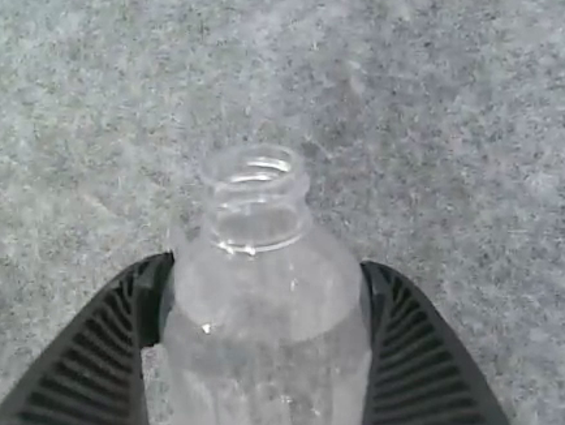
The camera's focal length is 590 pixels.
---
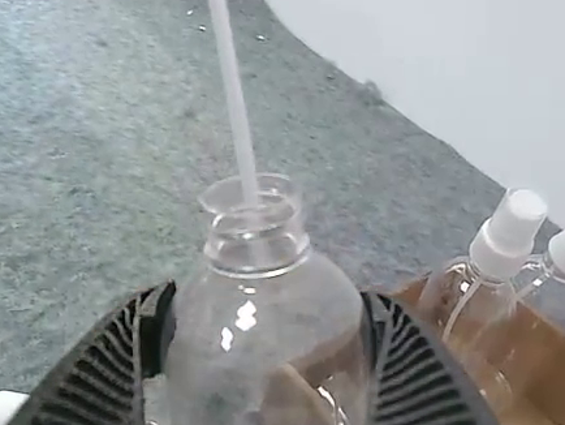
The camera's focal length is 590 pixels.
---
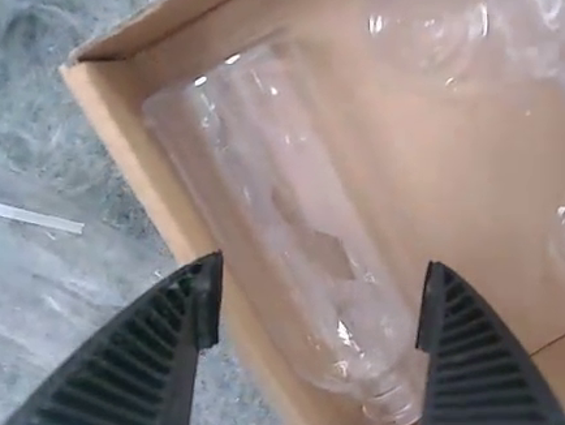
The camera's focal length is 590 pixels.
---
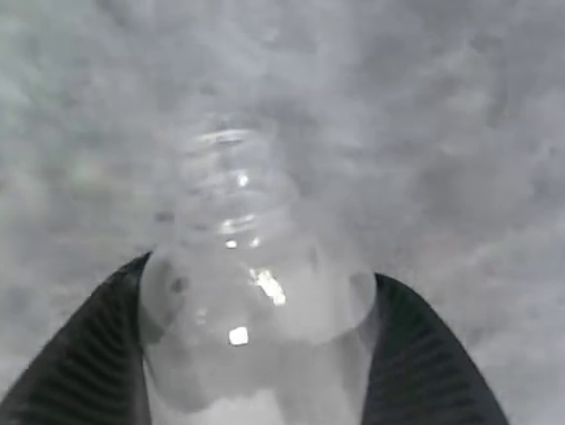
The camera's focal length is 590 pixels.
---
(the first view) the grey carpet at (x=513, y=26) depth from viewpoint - 20.0 centimeters.
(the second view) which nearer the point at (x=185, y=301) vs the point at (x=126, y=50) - The point at (x=185, y=301).
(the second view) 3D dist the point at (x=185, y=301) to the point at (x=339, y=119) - 45.6 centimeters.
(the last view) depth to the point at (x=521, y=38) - 13.4 centimeters.
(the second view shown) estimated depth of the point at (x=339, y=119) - 55.9 centimeters.
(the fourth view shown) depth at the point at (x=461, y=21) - 12.8 centimeters.
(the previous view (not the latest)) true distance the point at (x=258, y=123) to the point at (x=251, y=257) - 4.4 centimeters.
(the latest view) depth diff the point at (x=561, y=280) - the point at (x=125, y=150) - 4.2 centimeters.
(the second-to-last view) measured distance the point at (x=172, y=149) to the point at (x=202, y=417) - 8.9 centimeters.
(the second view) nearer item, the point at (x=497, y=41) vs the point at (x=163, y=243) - The point at (x=163, y=243).
